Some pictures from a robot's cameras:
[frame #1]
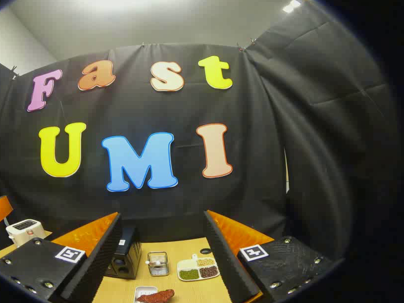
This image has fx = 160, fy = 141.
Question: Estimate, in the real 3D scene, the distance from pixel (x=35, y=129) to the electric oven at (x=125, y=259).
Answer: 0.882 metres

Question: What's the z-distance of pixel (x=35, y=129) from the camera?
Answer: 0.492 metres

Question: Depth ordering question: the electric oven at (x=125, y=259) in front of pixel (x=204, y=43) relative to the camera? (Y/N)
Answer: Y

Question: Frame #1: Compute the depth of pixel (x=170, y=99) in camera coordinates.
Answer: 0.768 metres

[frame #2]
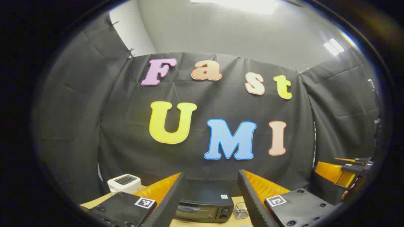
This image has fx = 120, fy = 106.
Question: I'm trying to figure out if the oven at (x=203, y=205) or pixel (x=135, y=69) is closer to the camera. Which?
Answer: the oven at (x=203, y=205)

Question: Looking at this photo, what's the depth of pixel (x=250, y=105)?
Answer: 0.813 metres

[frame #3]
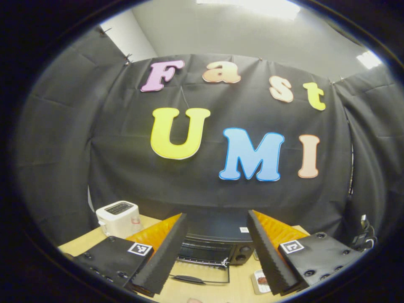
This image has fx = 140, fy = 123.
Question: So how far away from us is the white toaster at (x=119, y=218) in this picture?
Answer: 0.426 metres

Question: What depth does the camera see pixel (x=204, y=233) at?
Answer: 0.378 metres

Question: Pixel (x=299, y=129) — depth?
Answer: 0.664 metres

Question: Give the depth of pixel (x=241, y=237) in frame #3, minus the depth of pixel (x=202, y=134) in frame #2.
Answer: -0.419 metres

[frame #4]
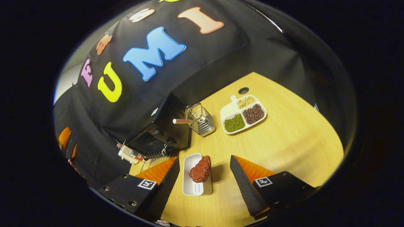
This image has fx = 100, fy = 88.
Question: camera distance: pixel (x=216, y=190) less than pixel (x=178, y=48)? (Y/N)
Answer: Y

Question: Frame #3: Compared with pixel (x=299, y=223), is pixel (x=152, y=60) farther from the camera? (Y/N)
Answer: Y

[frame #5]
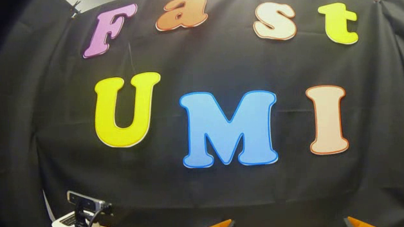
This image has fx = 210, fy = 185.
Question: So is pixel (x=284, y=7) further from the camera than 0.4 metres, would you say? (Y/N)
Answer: Y

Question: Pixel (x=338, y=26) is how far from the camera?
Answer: 0.709 metres

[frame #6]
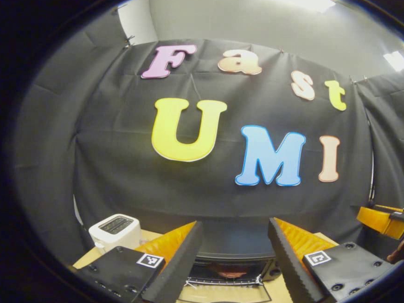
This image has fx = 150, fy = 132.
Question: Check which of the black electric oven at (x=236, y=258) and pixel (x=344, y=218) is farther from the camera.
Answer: pixel (x=344, y=218)

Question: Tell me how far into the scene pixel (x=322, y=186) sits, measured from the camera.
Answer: 0.608 metres

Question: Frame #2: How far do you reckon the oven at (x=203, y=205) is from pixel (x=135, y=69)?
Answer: 1.281 metres

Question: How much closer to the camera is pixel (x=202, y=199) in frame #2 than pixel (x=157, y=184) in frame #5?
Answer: 0.341 metres

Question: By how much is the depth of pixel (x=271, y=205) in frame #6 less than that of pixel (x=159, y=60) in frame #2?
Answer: 0.310 metres

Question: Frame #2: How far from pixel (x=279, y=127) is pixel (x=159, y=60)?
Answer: 1.238 metres

